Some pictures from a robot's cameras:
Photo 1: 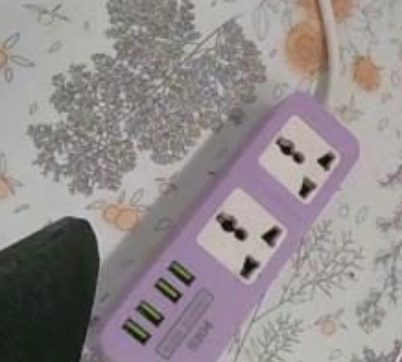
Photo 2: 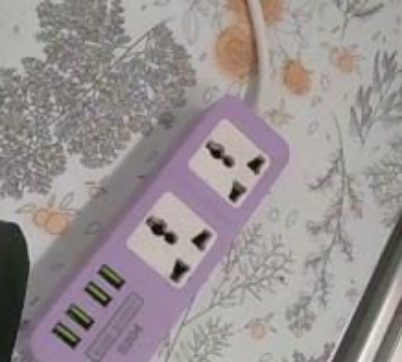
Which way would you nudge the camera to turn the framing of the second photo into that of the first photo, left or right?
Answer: left
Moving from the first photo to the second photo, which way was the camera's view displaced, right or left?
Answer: right
